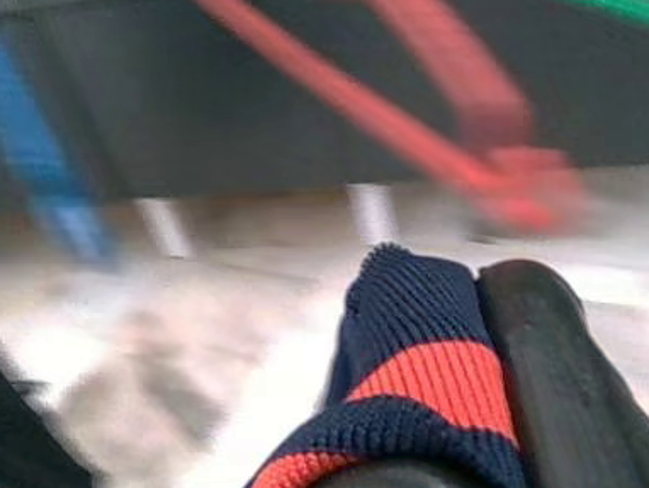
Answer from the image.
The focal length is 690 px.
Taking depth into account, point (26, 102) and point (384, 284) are 110.2 cm apart.
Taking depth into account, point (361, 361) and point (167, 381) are 111.0 cm apart.
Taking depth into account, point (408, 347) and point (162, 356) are 116.0 cm apart.
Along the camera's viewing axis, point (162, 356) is 117.7 cm out.
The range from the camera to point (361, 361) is 6.9 cm.
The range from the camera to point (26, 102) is 105.6 cm.
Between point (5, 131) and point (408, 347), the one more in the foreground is point (408, 347).
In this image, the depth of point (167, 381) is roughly 112.7 cm.
